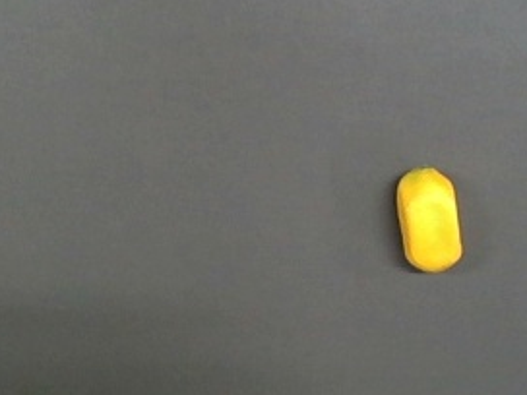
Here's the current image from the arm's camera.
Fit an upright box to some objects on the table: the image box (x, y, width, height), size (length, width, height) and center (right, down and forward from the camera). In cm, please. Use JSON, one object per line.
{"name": "yellow block", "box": [397, 167, 66, 106], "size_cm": [8.0, 4.4, 4.6], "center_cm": [12.7, 1.7, 58.5]}

